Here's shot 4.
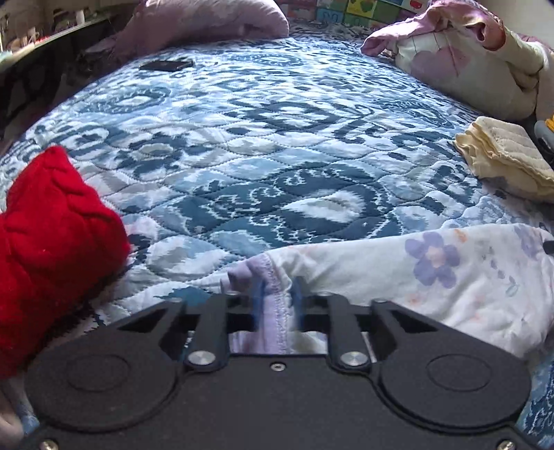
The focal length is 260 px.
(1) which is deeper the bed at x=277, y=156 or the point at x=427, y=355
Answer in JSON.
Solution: {"result": "bed at x=277, y=156"}
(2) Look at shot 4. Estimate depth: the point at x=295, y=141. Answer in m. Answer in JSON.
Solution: {"result_m": 0.324}
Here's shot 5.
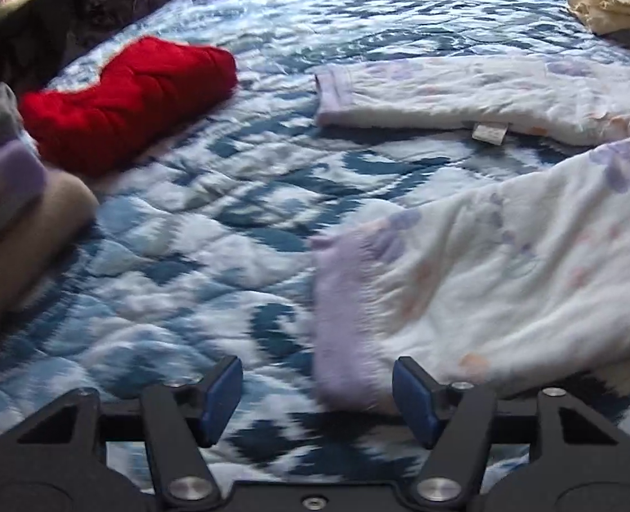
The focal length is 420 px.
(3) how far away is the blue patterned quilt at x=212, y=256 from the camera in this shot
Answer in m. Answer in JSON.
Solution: {"result_m": 0.245}
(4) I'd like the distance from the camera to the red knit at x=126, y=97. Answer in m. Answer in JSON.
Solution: {"result_m": 0.318}
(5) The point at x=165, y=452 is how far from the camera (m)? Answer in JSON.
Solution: {"result_m": 0.068}
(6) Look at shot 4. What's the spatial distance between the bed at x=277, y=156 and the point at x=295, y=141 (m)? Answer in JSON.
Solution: {"result_m": 0.044}
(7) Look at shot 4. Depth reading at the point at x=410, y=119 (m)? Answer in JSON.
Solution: {"result_m": 0.430}
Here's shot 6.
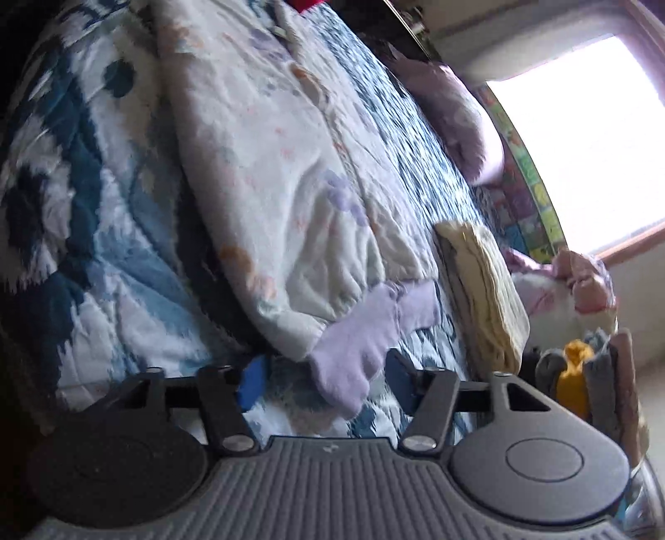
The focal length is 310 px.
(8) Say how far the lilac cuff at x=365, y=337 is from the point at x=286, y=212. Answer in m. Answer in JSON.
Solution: {"result_m": 0.091}
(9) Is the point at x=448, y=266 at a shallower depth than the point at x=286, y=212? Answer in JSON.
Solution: {"result": false}
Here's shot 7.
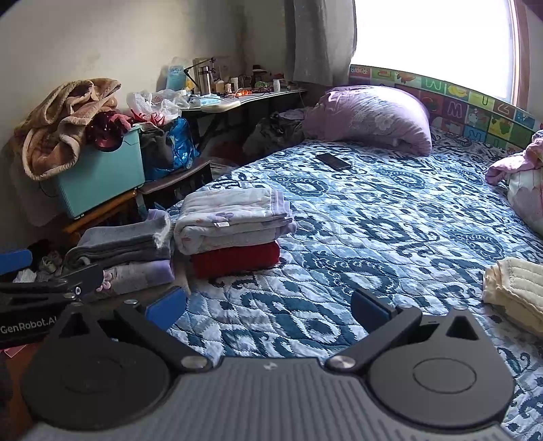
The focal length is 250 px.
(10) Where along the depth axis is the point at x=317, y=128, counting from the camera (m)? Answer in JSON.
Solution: {"result_m": 1.309}
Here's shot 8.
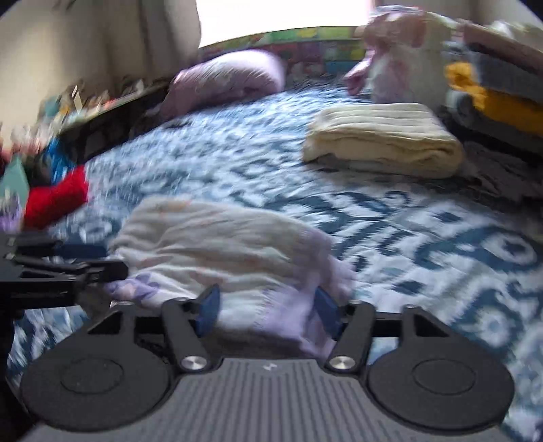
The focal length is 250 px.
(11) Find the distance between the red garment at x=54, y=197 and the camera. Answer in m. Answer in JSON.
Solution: {"result_m": 0.420}
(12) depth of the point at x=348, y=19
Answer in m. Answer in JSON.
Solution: {"result_m": 1.197}
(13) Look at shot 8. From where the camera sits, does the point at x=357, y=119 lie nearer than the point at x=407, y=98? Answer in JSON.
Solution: {"result": true}
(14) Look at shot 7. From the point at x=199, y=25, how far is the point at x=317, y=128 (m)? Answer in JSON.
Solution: {"result_m": 1.291}
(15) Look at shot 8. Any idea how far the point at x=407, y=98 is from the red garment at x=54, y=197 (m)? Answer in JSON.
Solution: {"result_m": 1.062}
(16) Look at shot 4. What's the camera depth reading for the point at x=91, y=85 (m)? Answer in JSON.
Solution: {"result_m": 0.534}
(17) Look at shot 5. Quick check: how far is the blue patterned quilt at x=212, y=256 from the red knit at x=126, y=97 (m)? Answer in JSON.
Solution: {"result_m": 0.185}
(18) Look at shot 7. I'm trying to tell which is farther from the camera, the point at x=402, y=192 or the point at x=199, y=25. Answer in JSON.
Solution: {"result": "point at x=199, y=25"}
